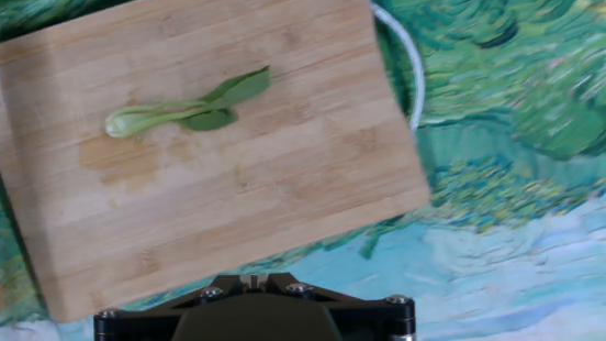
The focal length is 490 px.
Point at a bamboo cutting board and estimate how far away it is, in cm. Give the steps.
Location: (153, 212)
Edge pixels: (8, 191), (383, 69)
Size in the image = √((383 − 8)² + (191 − 69)²) = 394 px
Actual size ≈ 32.5 cm
Distance = focal length × actual size / size in the image = 490 × 32.5 / 394 = 40.4 cm
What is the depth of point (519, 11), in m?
0.420
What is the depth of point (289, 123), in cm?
40.9
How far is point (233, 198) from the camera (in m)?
0.411
